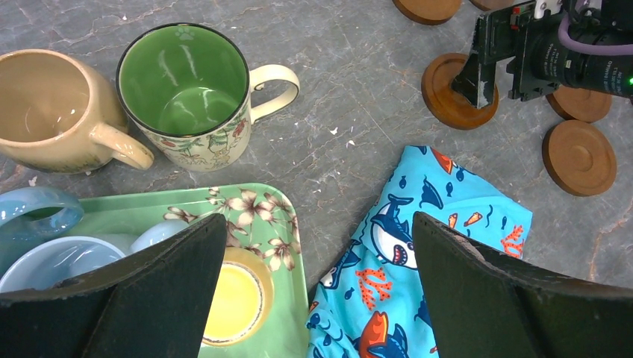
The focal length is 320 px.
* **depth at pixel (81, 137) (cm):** 25.8
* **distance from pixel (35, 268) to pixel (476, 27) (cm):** 44.8
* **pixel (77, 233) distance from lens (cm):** 30.8
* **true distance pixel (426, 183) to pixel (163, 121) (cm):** 28.8
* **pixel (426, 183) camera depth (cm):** 34.8
